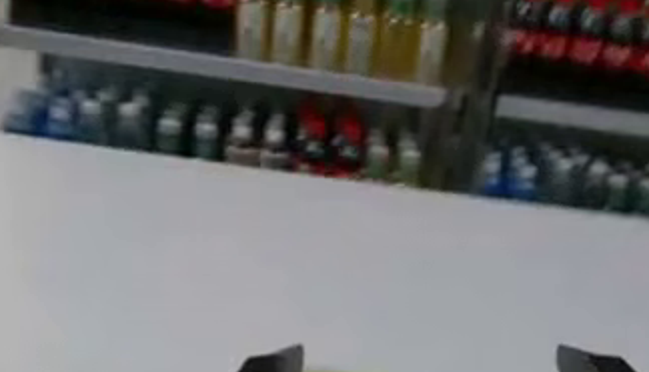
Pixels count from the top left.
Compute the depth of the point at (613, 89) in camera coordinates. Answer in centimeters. Somewhere near 140.6 centimeters.
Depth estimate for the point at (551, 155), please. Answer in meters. 1.485 meters.
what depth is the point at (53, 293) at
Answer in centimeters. 35.7 centimeters or so.
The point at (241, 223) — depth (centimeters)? Somewhere near 46.8 centimeters.
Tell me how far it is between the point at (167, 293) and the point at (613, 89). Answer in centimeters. That's roughly 129.3 centimeters.
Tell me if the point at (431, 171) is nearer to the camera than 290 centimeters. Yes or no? yes
